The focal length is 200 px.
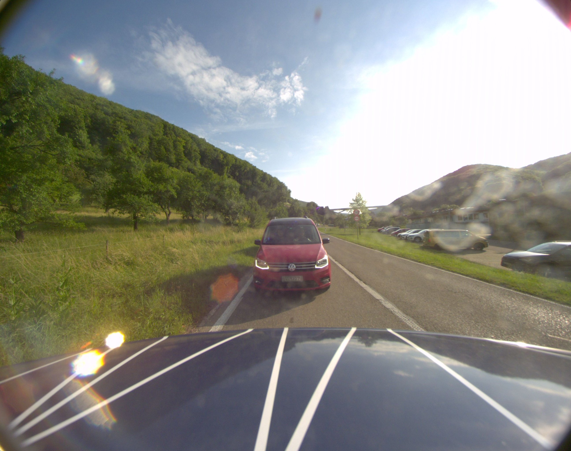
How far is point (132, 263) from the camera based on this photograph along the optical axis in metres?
7.82

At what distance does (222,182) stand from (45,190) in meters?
19.9

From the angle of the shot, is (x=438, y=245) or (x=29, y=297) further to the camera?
(x=438, y=245)

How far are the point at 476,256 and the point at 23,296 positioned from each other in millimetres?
23580

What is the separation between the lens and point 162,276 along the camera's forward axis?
19.4 ft

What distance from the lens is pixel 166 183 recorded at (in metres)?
22.6

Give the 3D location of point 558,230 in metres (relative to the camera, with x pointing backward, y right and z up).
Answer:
(-19.04, 25.86, -0.21)

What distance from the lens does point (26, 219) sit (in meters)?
10.9

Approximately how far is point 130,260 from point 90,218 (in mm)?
20543

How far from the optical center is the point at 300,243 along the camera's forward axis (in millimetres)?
6071

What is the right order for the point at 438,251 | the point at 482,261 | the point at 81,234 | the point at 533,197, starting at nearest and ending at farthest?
the point at 482,261, the point at 81,234, the point at 438,251, the point at 533,197

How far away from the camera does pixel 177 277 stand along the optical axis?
19.3ft

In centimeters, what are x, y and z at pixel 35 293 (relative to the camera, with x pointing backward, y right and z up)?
(-436, -546, -144)

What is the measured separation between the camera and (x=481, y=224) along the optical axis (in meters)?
39.5

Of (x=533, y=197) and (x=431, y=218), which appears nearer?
(x=533, y=197)

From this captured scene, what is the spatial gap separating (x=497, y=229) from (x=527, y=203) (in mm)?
6966

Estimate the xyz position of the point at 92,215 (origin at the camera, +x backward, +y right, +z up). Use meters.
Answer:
(-25.91, -25.12, 1.54)

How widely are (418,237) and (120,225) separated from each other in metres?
35.4

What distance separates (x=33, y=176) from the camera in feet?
28.3

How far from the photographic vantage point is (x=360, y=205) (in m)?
37.0

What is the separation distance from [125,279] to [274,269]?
5049 mm

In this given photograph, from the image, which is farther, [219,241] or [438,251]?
[438,251]

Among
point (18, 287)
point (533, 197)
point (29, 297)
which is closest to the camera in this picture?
point (29, 297)
